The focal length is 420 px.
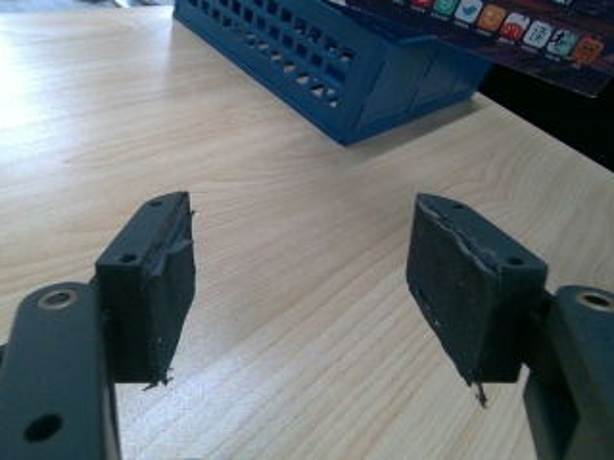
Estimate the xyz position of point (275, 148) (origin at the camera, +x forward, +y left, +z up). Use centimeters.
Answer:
(32.2, 2.5, 6.3)

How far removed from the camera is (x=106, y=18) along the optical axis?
0.39m

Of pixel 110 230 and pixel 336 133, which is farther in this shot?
pixel 336 133

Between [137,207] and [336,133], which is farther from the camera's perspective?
[336,133]

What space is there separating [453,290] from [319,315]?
0.14 m

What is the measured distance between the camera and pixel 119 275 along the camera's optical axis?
0.243 ft

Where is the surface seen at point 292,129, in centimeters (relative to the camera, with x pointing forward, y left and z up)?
(34.9, 1.3, 8.4)

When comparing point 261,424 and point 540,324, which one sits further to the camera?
point 261,424

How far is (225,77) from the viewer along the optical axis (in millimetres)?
376

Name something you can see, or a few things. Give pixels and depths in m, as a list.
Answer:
- basket [350,66]: 0.321 m

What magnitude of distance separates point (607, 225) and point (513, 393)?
240 millimetres

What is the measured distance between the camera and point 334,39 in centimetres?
32.1

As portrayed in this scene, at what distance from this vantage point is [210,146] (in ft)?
0.98

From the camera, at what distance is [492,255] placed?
78mm

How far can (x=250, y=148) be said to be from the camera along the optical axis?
12.34 inches

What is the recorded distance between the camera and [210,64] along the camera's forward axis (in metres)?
0.39

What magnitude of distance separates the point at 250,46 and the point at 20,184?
240 mm

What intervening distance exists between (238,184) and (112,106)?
4.63 inches
